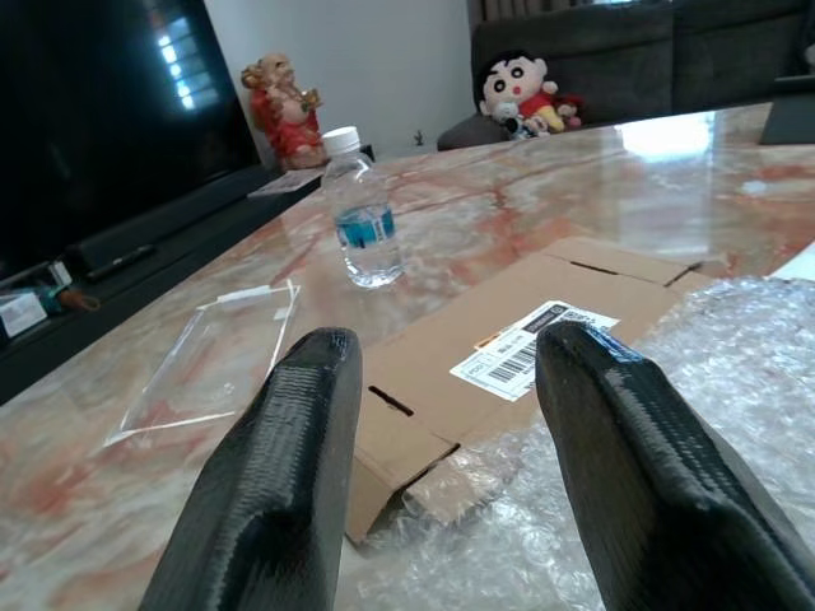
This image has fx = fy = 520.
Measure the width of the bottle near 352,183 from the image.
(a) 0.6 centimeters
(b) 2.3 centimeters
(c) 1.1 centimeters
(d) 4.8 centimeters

(d) 4.8 centimeters

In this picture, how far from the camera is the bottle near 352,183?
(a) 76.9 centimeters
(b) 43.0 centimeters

(b) 43.0 centimeters

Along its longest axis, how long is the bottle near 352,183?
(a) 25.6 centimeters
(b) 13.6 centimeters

(b) 13.6 centimeters

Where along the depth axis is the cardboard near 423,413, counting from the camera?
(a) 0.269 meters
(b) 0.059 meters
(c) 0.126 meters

(a) 0.269 meters

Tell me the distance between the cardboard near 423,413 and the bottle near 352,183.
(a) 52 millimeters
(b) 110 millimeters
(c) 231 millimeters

(c) 231 millimeters

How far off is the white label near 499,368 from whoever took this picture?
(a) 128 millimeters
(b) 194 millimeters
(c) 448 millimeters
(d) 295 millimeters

(d) 295 millimeters

